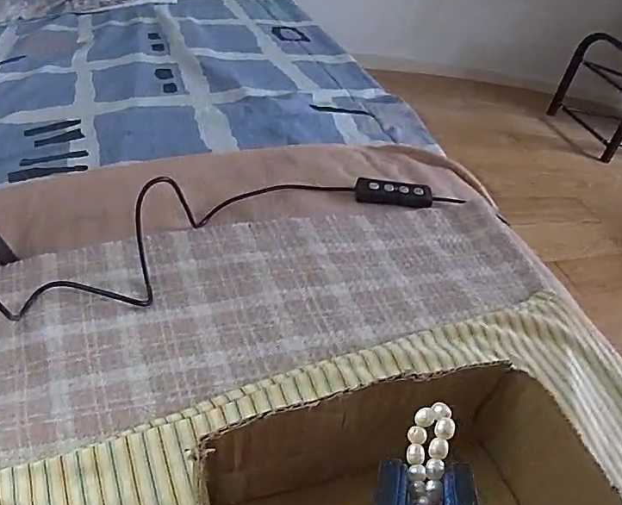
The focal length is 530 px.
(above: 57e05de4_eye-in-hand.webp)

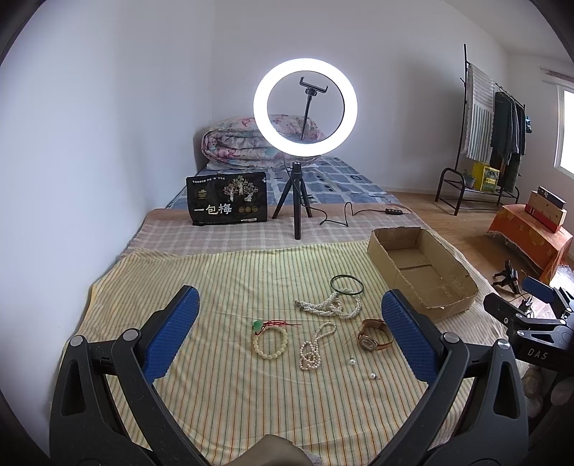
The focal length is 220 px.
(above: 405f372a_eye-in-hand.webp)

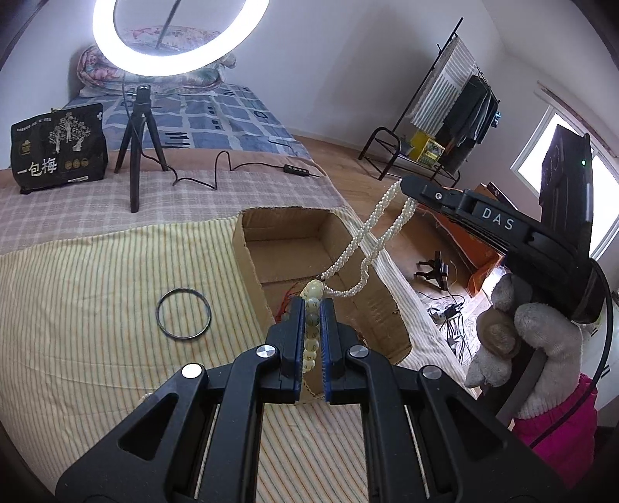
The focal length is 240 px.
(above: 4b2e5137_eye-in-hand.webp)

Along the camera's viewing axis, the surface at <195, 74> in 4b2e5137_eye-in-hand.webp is 757 mm out.
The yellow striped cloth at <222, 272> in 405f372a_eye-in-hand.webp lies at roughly 447 mm from the camera.
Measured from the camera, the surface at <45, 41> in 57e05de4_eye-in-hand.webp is 721 mm away.
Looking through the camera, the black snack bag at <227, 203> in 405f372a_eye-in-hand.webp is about 621 mm away.
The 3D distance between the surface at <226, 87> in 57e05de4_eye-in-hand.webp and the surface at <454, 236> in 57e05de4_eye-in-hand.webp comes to 364 mm.
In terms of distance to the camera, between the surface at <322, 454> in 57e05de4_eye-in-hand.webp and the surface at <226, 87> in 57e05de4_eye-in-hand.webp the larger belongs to the surface at <226, 87> in 57e05de4_eye-in-hand.webp.
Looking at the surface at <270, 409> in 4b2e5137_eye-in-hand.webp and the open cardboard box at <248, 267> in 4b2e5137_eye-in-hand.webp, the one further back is the open cardboard box at <248, 267> in 4b2e5137_eye-in-hand.webp.
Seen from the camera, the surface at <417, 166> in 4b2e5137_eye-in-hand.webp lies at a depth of 2508 mm.
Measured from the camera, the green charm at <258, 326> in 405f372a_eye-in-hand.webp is 333 mm away.
